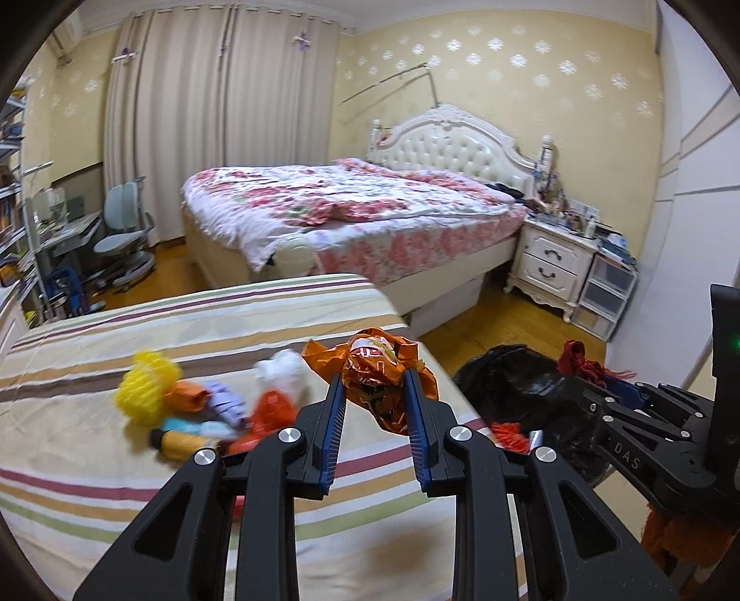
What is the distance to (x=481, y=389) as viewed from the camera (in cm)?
42.7

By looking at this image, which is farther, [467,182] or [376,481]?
[467,182]

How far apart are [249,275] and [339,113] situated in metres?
3.085

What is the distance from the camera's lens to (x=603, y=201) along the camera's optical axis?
1.441 metres

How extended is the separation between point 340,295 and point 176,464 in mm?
306

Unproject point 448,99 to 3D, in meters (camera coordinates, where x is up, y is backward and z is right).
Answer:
(1.927, -1.989, 0.676)

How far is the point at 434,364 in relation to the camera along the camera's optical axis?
301 millimetres

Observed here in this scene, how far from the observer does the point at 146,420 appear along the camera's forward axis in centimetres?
17.1

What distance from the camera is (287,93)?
2237 mm

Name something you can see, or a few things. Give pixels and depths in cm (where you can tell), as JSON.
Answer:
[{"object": "orange bag", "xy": [268, 411], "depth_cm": 17.7}, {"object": "crumpled orange foil wrapper", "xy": [377, 374], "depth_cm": 11.1}, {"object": "striped bed", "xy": [138, 333], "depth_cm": 28.6}, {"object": "white wad", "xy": [282, 372], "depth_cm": 22.0}, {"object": "yellow foam net", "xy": [145, 386]}]

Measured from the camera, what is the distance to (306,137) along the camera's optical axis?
2.677 meters

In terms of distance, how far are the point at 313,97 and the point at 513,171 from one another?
2.271 m

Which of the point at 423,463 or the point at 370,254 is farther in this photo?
the point at 370,254

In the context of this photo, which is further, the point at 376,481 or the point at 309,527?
the point at 376,481

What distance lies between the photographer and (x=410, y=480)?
18.2 cm

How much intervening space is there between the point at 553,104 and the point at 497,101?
0.484 meters

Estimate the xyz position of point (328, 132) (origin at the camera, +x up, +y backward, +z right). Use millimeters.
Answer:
(2097, -2831, -540)

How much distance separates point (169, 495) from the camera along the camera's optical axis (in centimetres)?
4.4
